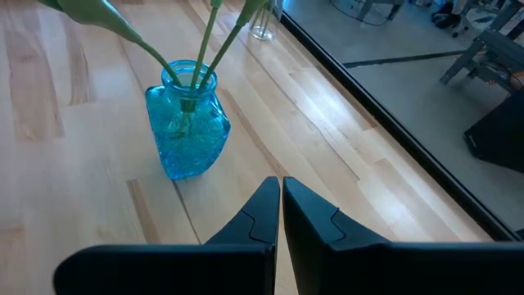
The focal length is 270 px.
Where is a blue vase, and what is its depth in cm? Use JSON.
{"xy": [188, 118], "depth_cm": 23.8}
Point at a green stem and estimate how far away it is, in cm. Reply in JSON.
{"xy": [205, 42], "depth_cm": 22.2}
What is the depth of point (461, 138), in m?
2.006
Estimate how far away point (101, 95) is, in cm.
34.6
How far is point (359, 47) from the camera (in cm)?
251.3
